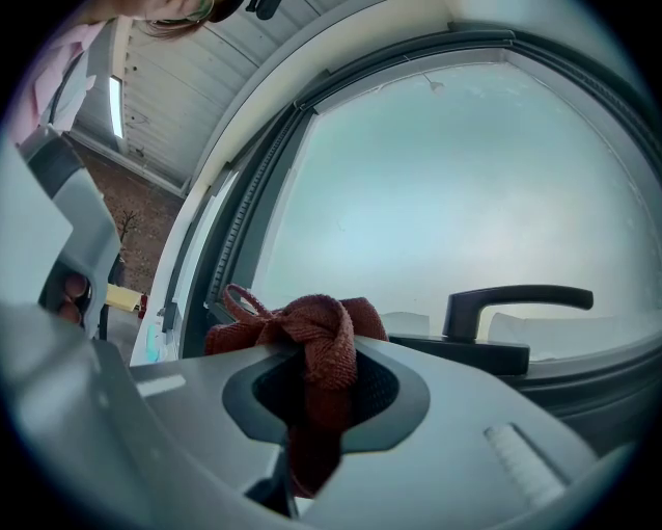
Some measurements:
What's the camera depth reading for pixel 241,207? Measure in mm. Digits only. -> 333
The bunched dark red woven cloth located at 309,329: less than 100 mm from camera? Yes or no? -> yes
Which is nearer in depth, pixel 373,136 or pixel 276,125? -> pixel 373,136
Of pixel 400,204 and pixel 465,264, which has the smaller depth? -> pixel 465,264
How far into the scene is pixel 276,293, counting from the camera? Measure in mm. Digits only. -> 286
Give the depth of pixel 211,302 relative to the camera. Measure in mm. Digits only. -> 273
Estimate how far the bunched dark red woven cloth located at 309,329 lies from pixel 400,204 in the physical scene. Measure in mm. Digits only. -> 194
